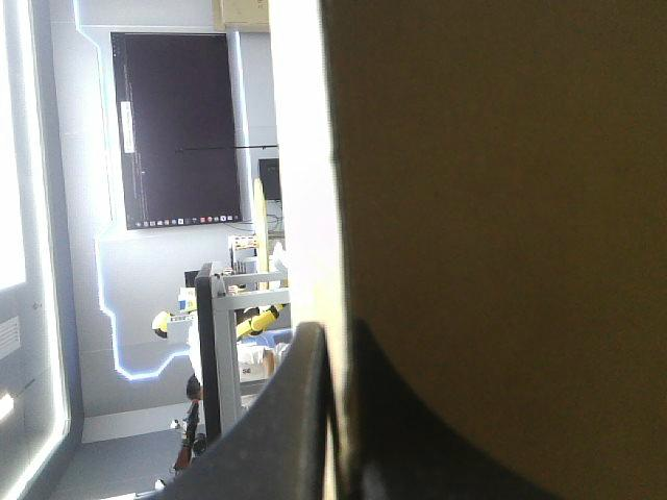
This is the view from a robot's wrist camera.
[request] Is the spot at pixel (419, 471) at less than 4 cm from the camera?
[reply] no
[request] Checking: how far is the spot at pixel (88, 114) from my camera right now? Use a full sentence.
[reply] The photo places the spot at pixel (88, 114) at a depth of 476 cm.
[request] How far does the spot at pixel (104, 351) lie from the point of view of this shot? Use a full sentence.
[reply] The camera is separated from the spot at pixel (104, 351) by 496 cm.
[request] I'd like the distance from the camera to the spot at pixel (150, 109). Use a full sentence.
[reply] In camera coordinates, the spot at pixel (150, 109) has a depth of 488 cm.
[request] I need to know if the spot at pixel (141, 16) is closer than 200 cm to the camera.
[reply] no
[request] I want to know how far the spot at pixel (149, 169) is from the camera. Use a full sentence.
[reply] The spot at pixel (149, 169) lies at roughly 492 cm from the camera.
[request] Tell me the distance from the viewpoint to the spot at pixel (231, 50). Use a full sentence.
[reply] Looking through the camera, the spot at pixel (231, 50) is about 504 cm away.
